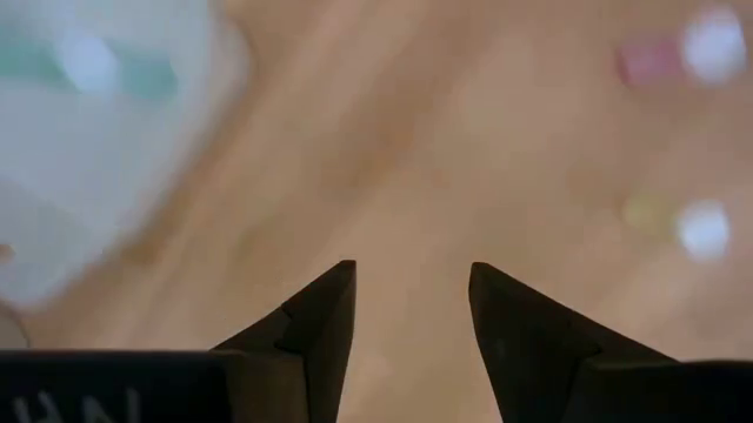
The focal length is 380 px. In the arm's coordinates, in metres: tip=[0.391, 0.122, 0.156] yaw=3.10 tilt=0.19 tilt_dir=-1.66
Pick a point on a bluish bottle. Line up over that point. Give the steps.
Bluish bottle: pixel (81, 65)
Going straight down, the gripper lands at: (393, 205)
Offset right in the image ≈ -0.202 m
Offset up in the image ≈ 0.095 m
Image right, in the arm's axes = (cos(yaw), sin(yaw)) = (cos(3.10), sin(3.10)) = (-0.999, 0.042)
Image up, in the arm's axes = (-sin(yaw), cos(yaw)) = (-0.042, -0.999)
Move = offset right × image right + offset up × image up = -0.202 × (-0.999, 0.042) + 0.095 × (-0.042, -0.999) = (0.198, -0.103) m
Goal = tip + move = (0.391, 0.122) + (0.198, -0.103) = (0.589, 0.019) m
Length of the move = √(0.198² + (-0.103)²) = 0.223 m
Already lined up (within 0.02 m)? 0.223 ≥ 0.02, so no
